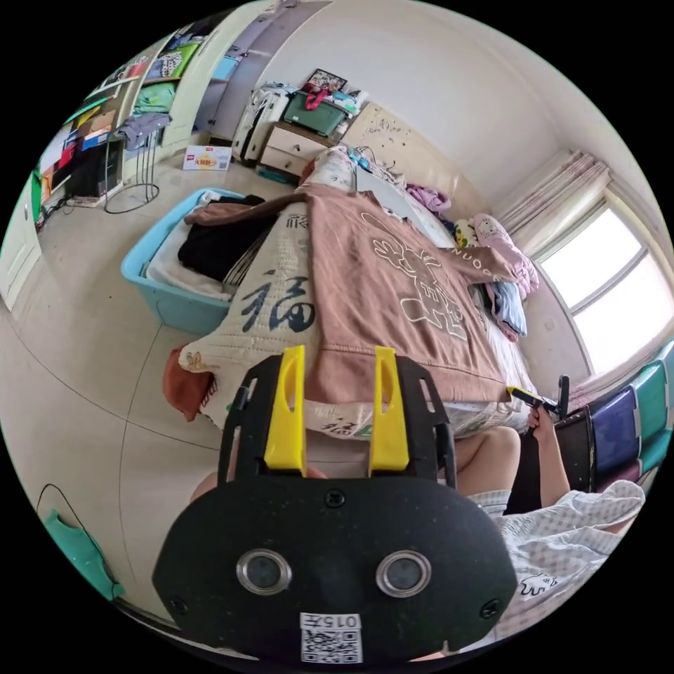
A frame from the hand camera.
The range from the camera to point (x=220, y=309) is 46.5 centimeters.
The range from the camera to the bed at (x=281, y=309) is 27.2 centimeters.
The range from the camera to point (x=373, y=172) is 141.4 centimeters.
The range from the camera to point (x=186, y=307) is 46.0 centimeters.
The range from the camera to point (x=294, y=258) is 33.4 centimeters.
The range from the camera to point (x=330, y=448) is 76.4 centimeters.
